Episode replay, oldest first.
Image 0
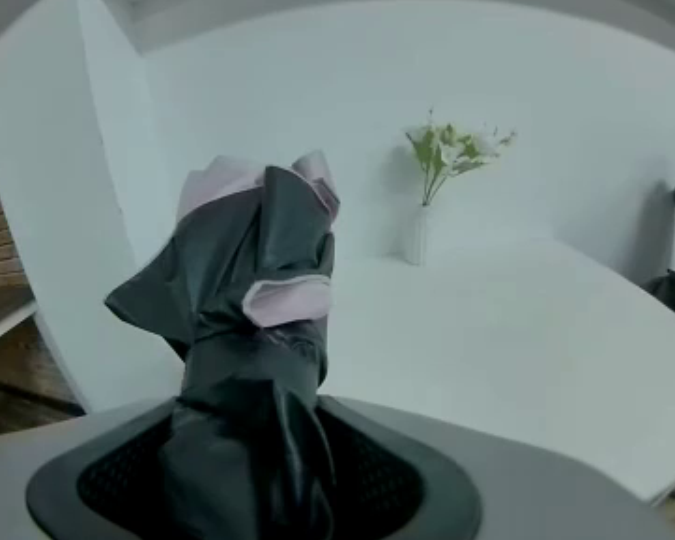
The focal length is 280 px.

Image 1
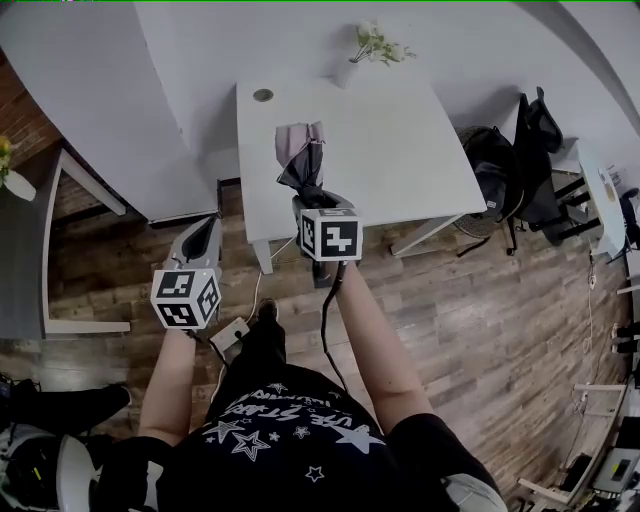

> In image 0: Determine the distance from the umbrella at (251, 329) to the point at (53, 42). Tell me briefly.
roughly 0.684 m
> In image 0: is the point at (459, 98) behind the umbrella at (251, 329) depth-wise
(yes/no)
Yes
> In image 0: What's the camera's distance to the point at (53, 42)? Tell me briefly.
Around 0.260 m.
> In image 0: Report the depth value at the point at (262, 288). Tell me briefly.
I'd estimate 0.105 m.
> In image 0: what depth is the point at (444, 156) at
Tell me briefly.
Close to 0.472 m.
